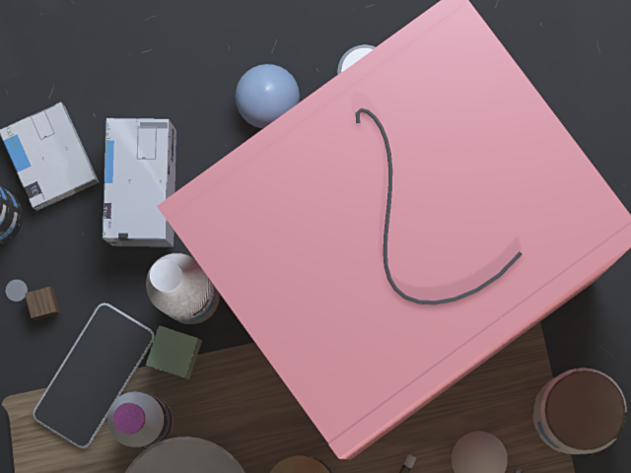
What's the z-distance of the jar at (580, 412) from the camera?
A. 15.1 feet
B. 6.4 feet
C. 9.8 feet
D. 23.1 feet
B.
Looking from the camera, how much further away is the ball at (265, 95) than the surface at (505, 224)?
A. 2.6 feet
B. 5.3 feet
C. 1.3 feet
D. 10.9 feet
C.
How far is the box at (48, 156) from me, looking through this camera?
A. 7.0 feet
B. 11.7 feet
A.
